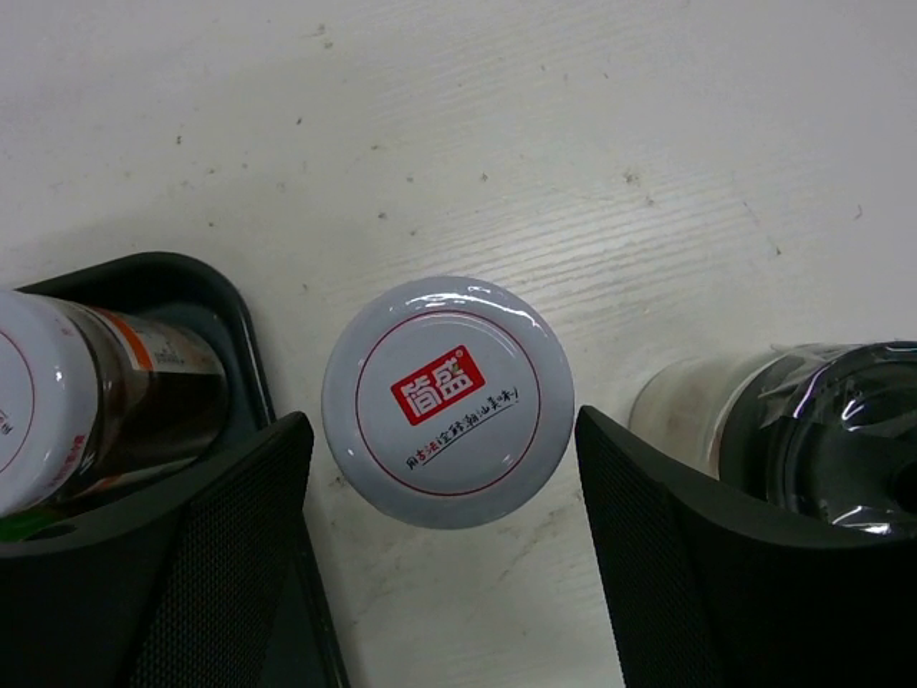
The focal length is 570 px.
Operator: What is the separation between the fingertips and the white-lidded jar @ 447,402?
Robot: The fingertips are 16 mm from the white-lidded jar @ 447,402.
